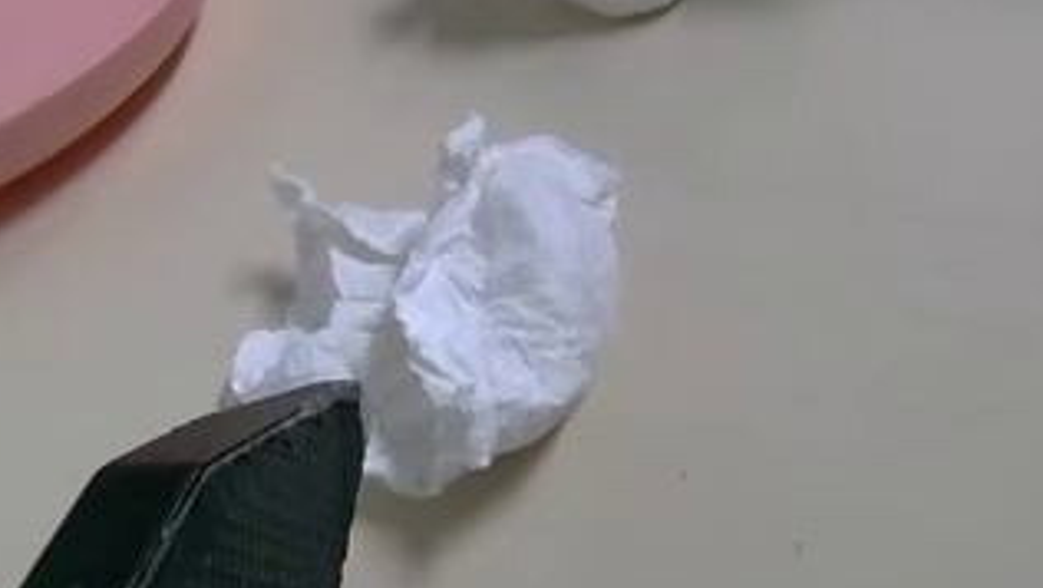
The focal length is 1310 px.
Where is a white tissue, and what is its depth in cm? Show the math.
Pixel: (463, 308)
Edges: (391, 487), (473, 116)
Span in pixels = √((473 - 391)² + (487 - 116)²) = 380 px
Physical span ≈ 6.2 cm
Distance = focal length · physical span / span in pixels = 1310 · 6.2 / 380 = 21.4 cm
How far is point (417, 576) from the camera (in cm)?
19.9
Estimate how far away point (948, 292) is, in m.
0.23
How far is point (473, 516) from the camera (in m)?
0.21
